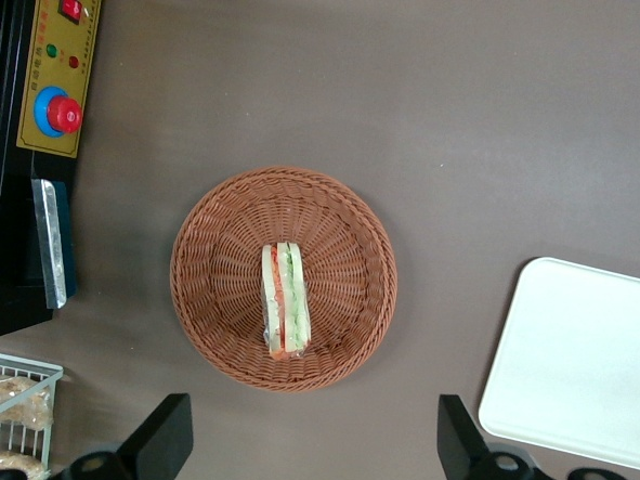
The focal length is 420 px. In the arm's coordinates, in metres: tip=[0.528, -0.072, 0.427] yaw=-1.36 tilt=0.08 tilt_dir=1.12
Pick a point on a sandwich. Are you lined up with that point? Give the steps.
Sandwich: at (285, 300)
Going straight down, the gripper lands at: (357, 268)
Gap right in the image: about -0.084 m
Gap up in the image: about -0.030 m
Image right, in the arm's axes = (cos(yaw), sin(yaw)) = (cos(-1.36), sin(-1.36)) = (0.209, -0.978)
Image up, in the arm's axes = (-sin(yaw), cos(yaw)) = (0.978, 0.209)
Move = gap right * image right + gap up * image up = -0.084 * (0.209, -0.978) + (-0.030) * (0.978, 0.209) = (-0.047, 0.076) m
Goal = tip + move = (0.528, -0.072) + (-0.047, 0.076) = (0.481, 0.004) m
Length of the move = sqrt((-0.047)^2 + 0.076^2) = 0.089 m
Lined up (within 0.02 m)? 0.089 >= 0.02, so no
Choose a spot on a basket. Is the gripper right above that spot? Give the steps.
Basket: at (258, 208)
Going straight down, the gripper lands at: (357, 268)
Gap right in the image: about -0.133 m
Gap up in the image: about 0.082 m
Image right, in the arm's axes = (cos(yaw), sin(yaw)) = (cos(-1.36), sin(-1.36)) = (0.209, -0.978)
Image up, in the arm's axes = (-sin(yaw), cos(yaw)) = (0.978, 0.209)
Move = gap right * image right + gap up * image up = -0.133 * (0.209, -0.978) + 0.082 * (0.978, 0.209) = (0.052, 0.147) m
Goal = tip + move = (0.528, -0.072) + (0.052, 0.147) = (0.580, 0.075) m
Length of the move = sqrt(0.052^2 + 0.147^2) = 0.156 m
Lined up (within 0.02 m)? 0.156 >= 0.02, so no
